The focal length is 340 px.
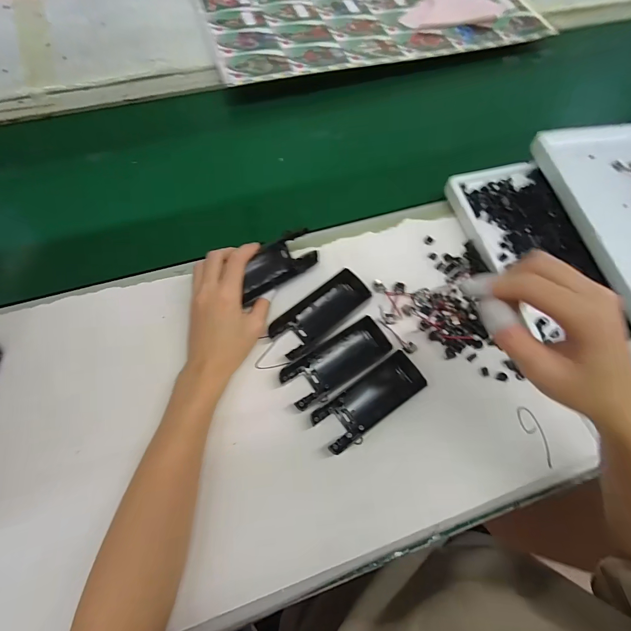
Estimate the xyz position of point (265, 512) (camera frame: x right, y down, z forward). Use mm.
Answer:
(-44, 174, 304)

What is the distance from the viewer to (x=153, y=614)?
24.6 centimetres

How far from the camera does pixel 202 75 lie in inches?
20.35

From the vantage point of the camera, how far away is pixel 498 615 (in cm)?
24.0

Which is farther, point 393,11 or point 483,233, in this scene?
point 393,11

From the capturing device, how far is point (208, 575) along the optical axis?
0.277m

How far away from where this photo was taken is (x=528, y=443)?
327 mm

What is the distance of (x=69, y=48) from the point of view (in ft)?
1.741

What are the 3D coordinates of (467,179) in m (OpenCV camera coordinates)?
(0.192, -0.171, 0.436)

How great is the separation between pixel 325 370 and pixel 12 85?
24.31 inches

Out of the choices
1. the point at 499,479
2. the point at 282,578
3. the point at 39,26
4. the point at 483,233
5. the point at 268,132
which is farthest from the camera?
the point at 39,26

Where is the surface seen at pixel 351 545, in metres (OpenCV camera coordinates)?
(0.030, 0.195, 0.292)

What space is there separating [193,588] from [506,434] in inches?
11.95

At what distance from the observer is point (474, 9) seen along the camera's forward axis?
61.8cm

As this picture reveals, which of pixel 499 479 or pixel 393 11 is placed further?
pixel 393 11

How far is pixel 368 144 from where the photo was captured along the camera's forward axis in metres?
0.487

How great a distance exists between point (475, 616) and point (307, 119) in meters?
0.575

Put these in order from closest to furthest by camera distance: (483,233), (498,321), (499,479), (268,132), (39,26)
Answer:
1. (498,321)
2. (499,479)
3. (483,233)
4. (268,132)
5. (39,26)

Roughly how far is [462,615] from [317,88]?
2.053ft

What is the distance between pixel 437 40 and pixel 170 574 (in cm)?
79.6

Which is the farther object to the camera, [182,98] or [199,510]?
[182,98]

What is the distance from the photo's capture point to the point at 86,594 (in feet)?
0.775

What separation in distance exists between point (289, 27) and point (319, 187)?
30.9cm
